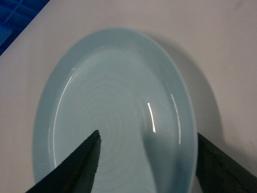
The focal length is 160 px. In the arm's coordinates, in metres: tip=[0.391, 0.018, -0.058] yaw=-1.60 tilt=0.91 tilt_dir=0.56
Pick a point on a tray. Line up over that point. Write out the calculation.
Tray: pixel (113, 97)
Where the gripper would land: (159, 135)
Error right in the picture ≈ -0.047 m
Error up in the picture ≈ 0.034 m
Picture right, in the arm's axes = (cos(yaw), sin(yaw)) = (cos(-1.60), sin(-1.60)) = (-0.029, -1.000)
Picture up, in the arm's axes = (-sin(yaw), cos(yaw)) = (1.000, -0.029)
Move = error right × picture right + error up × picture up = -0.047 × (-0.029, -1.000) + 0.034 × (1.000, -0.029) = (0.035, 0.046) m
New position = tip + move = (0.391, 0.018) + (0.035, 0.046) = (0.426, 0.064) m
Length of the move = √(0.035² + 0.046²) = 0.058 m
Lined up before the move (within 0.02 m)? 0.058 ≥ 0.02, so no
